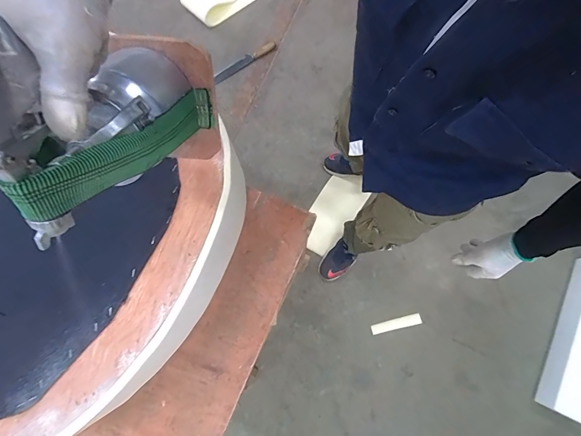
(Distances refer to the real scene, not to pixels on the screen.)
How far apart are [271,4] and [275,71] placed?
1.319ft

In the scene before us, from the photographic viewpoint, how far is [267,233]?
610 millimetres

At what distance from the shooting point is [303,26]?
161.9 cm

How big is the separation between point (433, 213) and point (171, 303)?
0.430 meters

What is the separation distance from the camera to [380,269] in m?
1.354

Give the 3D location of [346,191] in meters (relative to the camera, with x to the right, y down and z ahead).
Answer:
(0.240, -0.111, 1.398)

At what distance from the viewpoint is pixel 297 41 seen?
1594 millimetres

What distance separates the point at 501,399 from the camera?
49.00 inches

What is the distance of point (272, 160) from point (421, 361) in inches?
39.82

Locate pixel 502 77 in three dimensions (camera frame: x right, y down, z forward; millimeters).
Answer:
(135, -90, 210)

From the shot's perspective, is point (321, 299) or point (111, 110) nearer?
point (111, 110)

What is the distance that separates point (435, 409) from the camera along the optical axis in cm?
124.7

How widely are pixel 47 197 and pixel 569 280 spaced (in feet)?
5.353

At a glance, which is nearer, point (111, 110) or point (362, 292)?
point (111, 110)

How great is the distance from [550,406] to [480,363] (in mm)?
233

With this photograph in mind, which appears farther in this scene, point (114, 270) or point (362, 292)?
point (362, 292)

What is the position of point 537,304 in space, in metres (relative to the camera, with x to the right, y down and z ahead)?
(0.952, 0.333, 1.266)

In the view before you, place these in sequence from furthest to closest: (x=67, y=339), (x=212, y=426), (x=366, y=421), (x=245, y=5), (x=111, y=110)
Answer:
(x=245, y=5)
(x=366, y=421)
(x=212, y=426)
(x=67, y=339)
(x=111, y=110)

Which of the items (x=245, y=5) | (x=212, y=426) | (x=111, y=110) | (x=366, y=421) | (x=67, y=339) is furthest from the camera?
(x=245, y=5)

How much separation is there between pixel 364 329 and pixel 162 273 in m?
1.041

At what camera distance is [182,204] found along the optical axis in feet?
1.498

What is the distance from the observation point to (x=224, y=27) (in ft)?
5.358

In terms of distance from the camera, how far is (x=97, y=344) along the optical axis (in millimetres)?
421
